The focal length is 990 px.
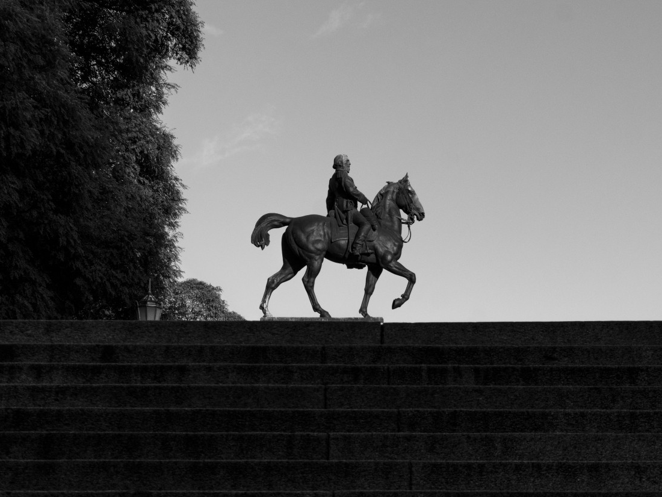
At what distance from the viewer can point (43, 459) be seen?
8506 mm

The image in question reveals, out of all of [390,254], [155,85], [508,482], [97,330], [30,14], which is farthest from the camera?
[155,85]

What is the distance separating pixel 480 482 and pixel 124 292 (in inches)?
601

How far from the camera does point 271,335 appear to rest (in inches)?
406

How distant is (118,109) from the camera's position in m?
26.6

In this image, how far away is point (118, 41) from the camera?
25.6m

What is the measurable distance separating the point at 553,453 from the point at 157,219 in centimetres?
1935

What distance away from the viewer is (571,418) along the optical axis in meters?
8.95

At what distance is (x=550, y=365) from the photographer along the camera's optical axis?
9697mm

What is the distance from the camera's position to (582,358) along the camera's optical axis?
32.7ft

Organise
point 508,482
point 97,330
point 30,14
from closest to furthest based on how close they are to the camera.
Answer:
point 508,482
point 97,330
point 30,14

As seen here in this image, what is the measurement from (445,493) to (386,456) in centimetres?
70

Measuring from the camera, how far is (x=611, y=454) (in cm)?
871

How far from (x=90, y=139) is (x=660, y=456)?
1460 centimetres

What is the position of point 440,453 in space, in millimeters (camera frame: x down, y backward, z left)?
(1776, -8629, -948)

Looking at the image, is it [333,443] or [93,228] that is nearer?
[333,443]

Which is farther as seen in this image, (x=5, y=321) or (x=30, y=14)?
(x=30, y=14)

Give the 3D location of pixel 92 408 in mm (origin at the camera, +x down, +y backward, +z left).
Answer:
(1447, -8954, 2157)

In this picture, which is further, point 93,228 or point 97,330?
point 93,228

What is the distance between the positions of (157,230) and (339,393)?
52.3 ft

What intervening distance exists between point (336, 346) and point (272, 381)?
2.50 feet

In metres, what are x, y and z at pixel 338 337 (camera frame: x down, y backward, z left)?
(0.91, -10.24, -0.08)

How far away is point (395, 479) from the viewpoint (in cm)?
827
